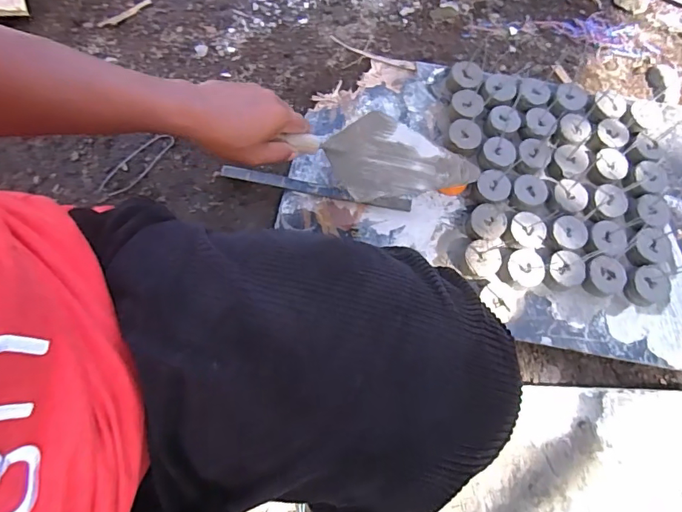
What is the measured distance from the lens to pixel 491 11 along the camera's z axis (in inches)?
33.74

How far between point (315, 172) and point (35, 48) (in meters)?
0.397

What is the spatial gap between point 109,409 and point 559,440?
0.572 m

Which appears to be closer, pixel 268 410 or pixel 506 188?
pixel 268 410

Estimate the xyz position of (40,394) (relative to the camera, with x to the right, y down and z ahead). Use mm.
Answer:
(-159, 73, 270)

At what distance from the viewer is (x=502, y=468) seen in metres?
0.649

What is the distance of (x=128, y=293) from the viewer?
349 millimetres

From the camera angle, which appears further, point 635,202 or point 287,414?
point 635,202

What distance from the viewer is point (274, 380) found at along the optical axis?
264 millimetres

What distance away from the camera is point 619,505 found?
620mm

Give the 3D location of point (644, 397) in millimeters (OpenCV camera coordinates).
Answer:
(422, 194, 624)

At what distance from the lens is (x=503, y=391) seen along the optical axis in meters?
0.259

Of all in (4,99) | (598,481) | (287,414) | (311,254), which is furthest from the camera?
(598,481)

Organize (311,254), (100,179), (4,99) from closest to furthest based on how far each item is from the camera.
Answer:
(311,254), (4,99), (100,179)

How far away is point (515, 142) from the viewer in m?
0.704

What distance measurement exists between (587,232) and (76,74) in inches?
25.63

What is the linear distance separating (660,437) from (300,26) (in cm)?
87.0

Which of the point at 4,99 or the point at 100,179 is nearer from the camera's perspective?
the point at 4,99

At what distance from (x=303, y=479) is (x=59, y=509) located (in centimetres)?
13.2

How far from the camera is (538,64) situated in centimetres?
79.9

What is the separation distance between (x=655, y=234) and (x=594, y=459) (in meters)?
0.329

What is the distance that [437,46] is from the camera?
0.824 meters

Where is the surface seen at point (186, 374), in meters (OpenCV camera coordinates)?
(-0.091, 0.070, 0.295)
